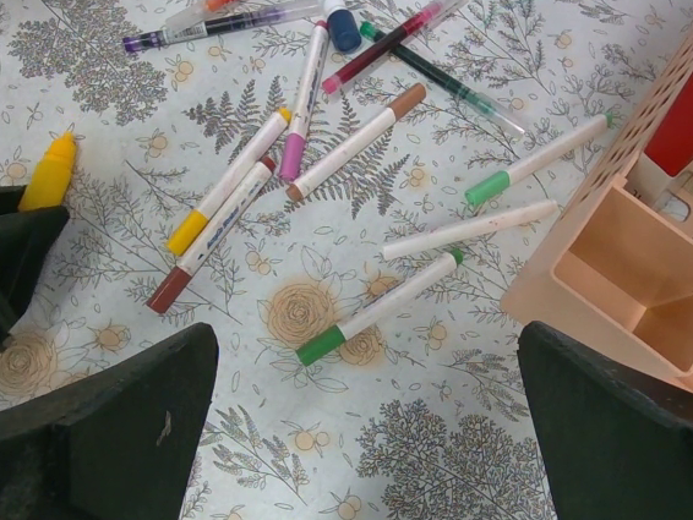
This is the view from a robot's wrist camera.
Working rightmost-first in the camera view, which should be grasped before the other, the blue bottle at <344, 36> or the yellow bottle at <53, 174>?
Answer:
The blue bottle.
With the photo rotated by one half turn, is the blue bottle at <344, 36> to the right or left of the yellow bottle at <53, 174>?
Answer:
Left.
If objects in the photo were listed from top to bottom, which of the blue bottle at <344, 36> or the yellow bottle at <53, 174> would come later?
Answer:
The yellow bottle.
